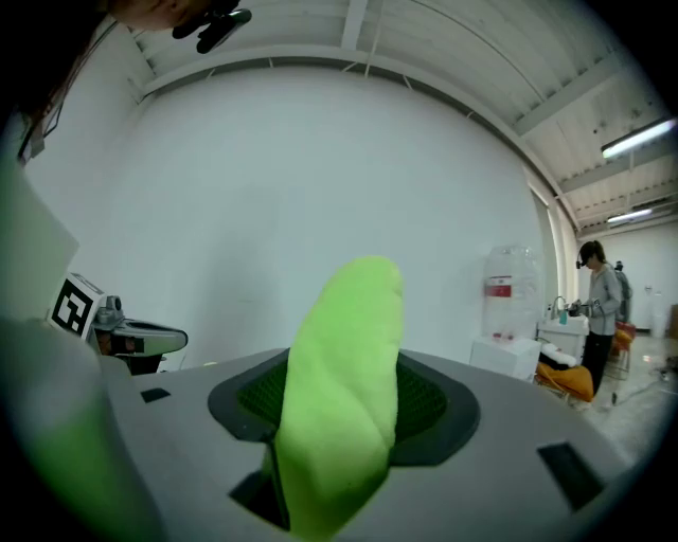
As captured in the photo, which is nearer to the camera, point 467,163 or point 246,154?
point 246,154

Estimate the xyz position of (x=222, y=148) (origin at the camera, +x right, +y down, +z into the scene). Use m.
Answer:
(-0.565, -0.594, 0.555)

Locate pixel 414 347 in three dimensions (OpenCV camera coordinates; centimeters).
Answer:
(32.3, 33.1, 62.3)

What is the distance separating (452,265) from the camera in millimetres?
688

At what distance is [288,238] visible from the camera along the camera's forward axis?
576mm

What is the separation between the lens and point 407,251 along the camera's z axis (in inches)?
25.55

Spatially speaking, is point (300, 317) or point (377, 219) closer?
point (300, 317)

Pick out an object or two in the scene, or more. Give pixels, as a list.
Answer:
- green pillow (344, 393)
- water dispenser (505, 297)
- person (599, 308)

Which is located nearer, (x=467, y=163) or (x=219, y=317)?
(x=219, y=317)

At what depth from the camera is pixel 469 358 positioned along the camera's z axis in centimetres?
67.3

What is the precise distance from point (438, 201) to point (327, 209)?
56.3 cm

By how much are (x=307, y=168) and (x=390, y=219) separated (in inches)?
16.37

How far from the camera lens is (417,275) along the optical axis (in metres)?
0.649

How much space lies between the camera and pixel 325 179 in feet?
2.026

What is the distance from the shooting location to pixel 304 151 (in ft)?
2.014

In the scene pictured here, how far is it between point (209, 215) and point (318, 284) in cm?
53.7

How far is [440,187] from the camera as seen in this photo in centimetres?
71.6

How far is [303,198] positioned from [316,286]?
0.351m
